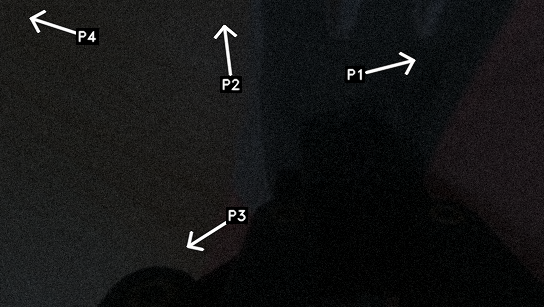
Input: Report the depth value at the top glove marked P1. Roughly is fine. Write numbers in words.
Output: thirteen centimetres
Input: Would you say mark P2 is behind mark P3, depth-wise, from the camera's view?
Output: yes
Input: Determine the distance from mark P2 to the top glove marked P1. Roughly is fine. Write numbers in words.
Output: eight centimetres
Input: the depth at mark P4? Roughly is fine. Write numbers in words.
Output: eighteen centimetres
